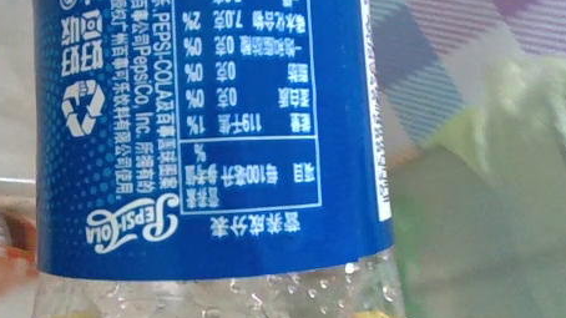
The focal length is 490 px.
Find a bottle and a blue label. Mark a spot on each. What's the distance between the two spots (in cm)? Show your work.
Bottle: at (216, 217), depth ≈ 5.4 cm
Blue label: at (210, 139), depth ≈ 5.5 cm
Gap in the image plane ≈ 0.9 cm
Depth gap = 5.5 - 5.4 = 0.1 cm
Straight-line distance = √(gap in the image plane² + depth gap²) = √(0.9² + 0.1²) = 0.9 cm
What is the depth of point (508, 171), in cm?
34.2
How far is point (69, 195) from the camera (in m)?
0.061
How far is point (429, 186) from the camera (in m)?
0.404
